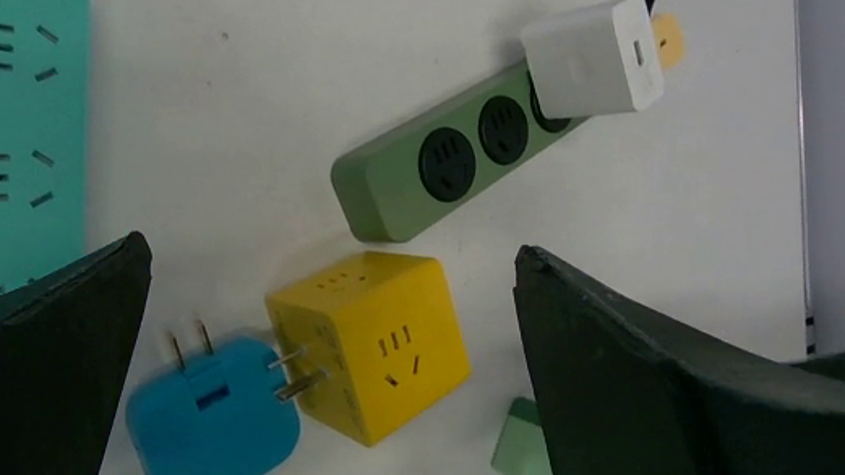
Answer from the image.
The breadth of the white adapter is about 62 millimeters.
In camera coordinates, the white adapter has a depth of 312 millimeters.
